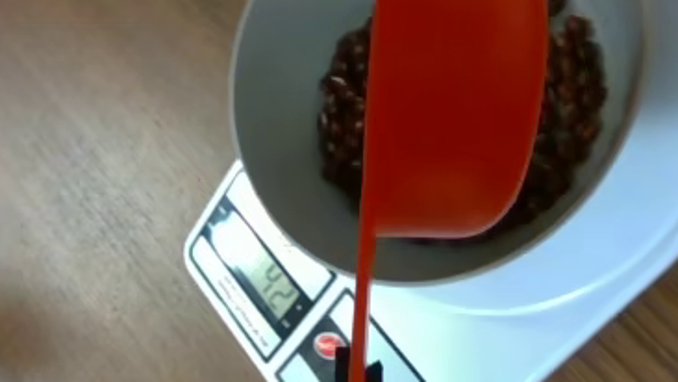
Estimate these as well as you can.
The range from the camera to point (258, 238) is 0.264 metres.
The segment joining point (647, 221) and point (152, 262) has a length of 0.244 metres.
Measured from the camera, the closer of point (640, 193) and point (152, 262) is point (640, 193).
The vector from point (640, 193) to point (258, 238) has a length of 0.155 metres.
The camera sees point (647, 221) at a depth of 0.172 metres.
